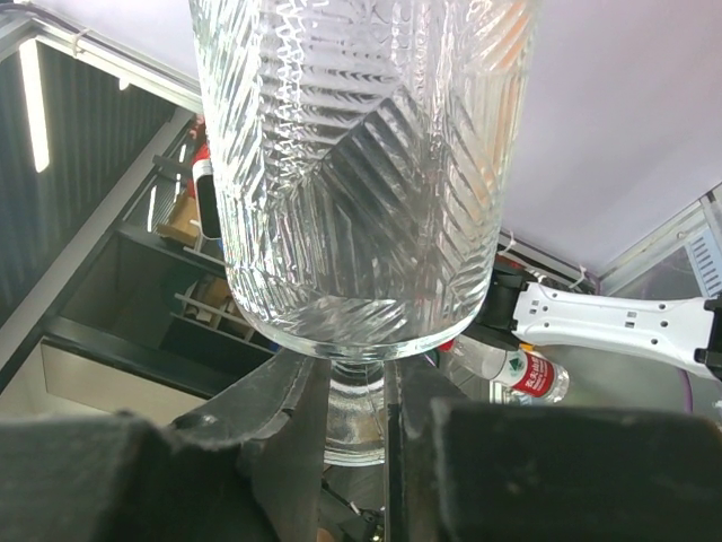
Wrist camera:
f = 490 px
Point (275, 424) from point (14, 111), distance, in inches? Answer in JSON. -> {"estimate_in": 146.0}
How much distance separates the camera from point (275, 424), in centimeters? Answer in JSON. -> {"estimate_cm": 8.0}
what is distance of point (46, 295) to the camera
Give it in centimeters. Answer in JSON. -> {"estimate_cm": 381.7}
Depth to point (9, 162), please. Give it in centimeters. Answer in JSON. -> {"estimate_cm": 309.5}
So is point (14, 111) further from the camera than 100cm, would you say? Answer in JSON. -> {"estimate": true}
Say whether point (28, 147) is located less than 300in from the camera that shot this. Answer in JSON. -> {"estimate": true}
